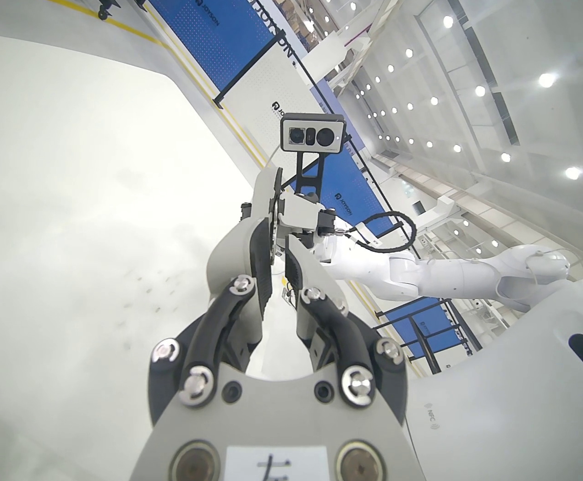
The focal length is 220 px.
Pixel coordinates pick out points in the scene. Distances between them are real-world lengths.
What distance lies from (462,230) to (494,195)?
53.99 inches

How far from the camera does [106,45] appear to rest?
1417 mm

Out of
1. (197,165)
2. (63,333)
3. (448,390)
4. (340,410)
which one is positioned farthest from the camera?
(197,165)

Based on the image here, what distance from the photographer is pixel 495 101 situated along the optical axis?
5.068 m

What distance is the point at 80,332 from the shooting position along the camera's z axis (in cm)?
17.8

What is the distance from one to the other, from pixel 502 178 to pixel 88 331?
28.742ft

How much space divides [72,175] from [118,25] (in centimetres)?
264.3

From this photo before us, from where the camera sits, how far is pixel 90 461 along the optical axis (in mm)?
142

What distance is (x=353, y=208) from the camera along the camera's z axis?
301.0 cm

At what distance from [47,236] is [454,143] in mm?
8852

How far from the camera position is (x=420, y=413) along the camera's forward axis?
33.4 cm

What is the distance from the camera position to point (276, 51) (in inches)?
89.50

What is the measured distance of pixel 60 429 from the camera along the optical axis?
5.39 inches

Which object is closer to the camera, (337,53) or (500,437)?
(500,437)

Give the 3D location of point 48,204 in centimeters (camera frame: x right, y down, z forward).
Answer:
(-24.6, -3.7, 19.8)

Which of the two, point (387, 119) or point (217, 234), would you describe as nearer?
point (217, 234)

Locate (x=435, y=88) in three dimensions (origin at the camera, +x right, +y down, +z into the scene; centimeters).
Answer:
(402.9, -424.7, 594.3)

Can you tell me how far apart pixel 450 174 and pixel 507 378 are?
881.3 cm

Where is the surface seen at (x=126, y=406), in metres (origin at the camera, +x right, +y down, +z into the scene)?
(-0.150, 0.151, 0.182)

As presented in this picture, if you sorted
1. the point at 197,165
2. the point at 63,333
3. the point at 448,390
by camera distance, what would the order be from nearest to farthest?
the point at 63,333
the point at 448,390
the point at 197,165

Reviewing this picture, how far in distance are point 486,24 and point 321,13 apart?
14.635 ft

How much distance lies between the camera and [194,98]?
2.216m

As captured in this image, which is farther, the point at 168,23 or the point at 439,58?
the point at 439,58
